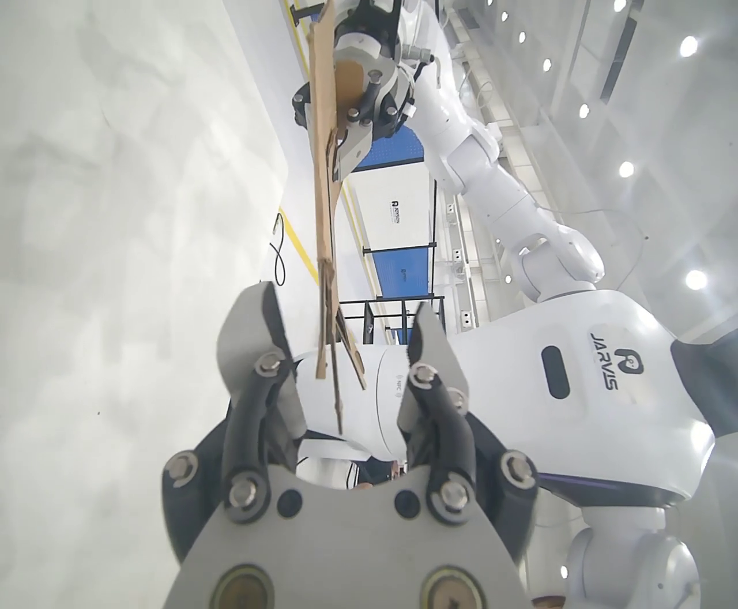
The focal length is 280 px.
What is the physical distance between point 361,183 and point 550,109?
140.84 inches

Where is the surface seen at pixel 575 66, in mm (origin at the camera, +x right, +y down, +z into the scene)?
(3188, -3483, 3565)

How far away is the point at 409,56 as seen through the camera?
10.10 inches

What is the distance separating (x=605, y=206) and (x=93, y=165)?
17.087 feet

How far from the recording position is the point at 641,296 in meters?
3.320

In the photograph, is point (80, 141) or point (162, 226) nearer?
point (80, 141)

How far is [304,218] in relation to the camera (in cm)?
231.3

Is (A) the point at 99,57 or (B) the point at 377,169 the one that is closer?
(A) the point at 99,57

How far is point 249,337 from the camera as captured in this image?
9.7cm

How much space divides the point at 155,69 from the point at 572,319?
0.594m

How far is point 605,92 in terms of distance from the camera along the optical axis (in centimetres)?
323.8

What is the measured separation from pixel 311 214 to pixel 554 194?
4.444 metres

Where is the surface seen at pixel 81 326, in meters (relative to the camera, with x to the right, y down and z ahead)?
(-0.221, 0.014, 0.212)

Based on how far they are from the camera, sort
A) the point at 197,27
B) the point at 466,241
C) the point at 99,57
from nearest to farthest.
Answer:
the point at 99,57
the point at 197,27
the point at 466,241

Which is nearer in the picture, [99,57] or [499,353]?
[99,57]

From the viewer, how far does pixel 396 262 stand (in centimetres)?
439.7

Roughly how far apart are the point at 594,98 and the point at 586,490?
532.5 cm

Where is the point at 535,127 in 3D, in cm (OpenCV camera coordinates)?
(321.1, -317.9, 460.3)

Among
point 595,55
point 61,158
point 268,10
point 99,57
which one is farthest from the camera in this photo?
point 595,55

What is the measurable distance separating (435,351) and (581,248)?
51.1cm

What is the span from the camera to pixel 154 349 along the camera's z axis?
28.1cm

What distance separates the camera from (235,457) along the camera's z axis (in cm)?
6.5

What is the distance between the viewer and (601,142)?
3483mm
